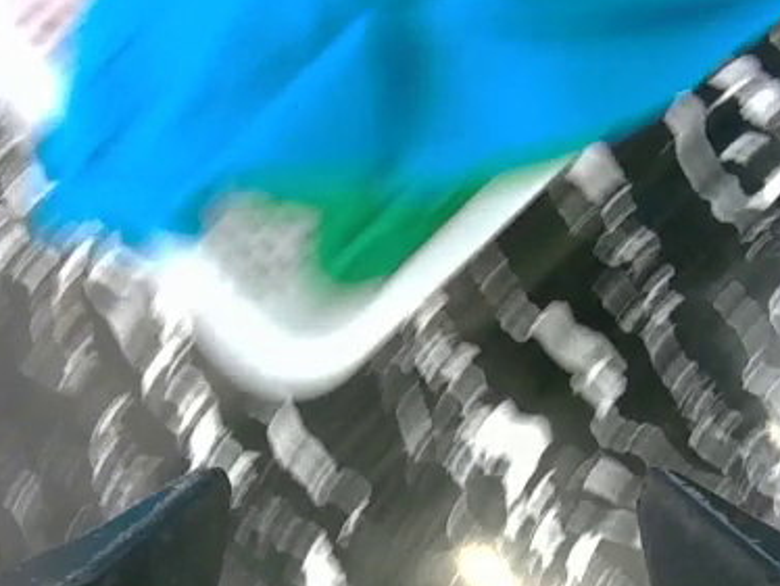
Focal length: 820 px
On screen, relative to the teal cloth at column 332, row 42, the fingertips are lower.
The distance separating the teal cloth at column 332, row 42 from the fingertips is 12.8 cm.
